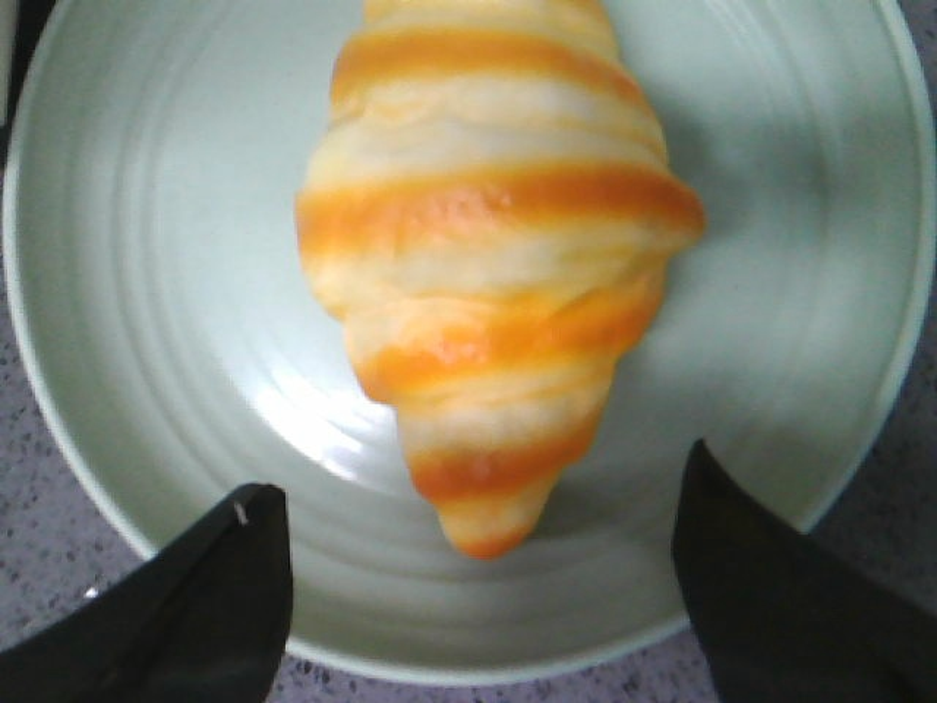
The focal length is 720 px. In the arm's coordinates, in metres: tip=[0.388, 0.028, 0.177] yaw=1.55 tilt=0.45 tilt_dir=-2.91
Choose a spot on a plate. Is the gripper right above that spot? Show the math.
Plate: at (186, 365)
Where the gripper would land: (498, 504)
Offset right in the image ≈ -0.080 m
Offset up in the image ≈ 0.030 m
Image right, in the arm's axes = (cos(yaw), sin(yaw)) = (cos(1.55), sin(1.55)) = (0.021, 1.000)
Image up, in the arm's axes = (-sin(yaw), cos(yaw)) = (-1.000, 0.021)
Move = offset right * image right + offset up * image up = -0.080 * (0.021, 1.000) + 0.030 * (-1.000, 0.021) = (-0.032, -0.079) m
New position = tip + move = (0.388, 0.028) + (-0.032, -0.079) = (0.356, -0.051) m
Length of the move = sqrt((-0.032)^2 + (-0.079)^2) = 0.085 m
Lined up (within 0.02 m)? 0.085 >= 0.02, so no
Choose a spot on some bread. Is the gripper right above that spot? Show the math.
Bread: at (495, 213)
Where the gripper would land: (498, 504)
Offset right in the image ≈ 0.003 m
Offset up in the image ≈ 0.053 m
Image right, in the arm's axes = (cos(yaw), sin(yaw)) = (cos(1.55), sin(1.55)) = (0.021, 1.000)
Image up, in the arm's axes = (-sin(yaw), cos(yaw)) = (-1.000, 0.021)
Move = offset right * image right + offset up * image up = 0.003 * (0.021, 1.000) + 0.053 * (-1.000, 0.021) = (-0.053, 0.004) m
New position = tip + move = (0.388, 0.028) + (-0.053, 0.004) = (0.335, 0.032) m
Length of the move = sqrt((-0.053)^2 + 0.004^2) = 0.053 m
Lined up (within 0.02 m)? 0.053 >= 0.02, so no
